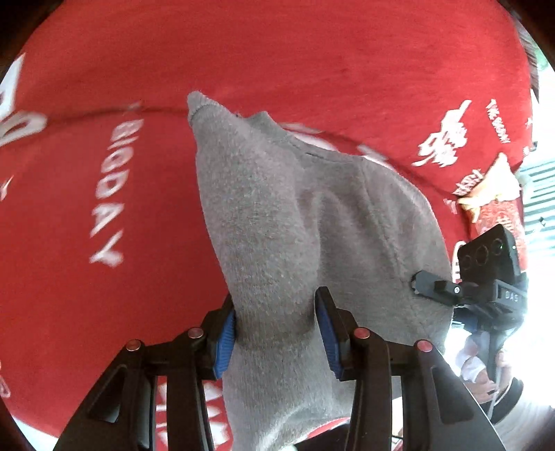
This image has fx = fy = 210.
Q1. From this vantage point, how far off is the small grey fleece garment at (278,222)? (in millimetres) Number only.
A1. 118

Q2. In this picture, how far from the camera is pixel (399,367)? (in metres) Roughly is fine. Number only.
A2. 0.06

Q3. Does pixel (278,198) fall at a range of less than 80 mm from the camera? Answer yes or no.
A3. No.

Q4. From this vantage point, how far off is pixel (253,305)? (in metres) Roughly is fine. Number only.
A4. 0.11

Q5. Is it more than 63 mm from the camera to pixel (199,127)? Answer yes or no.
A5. Yes.

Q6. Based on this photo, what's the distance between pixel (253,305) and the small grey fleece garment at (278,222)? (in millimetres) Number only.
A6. 47

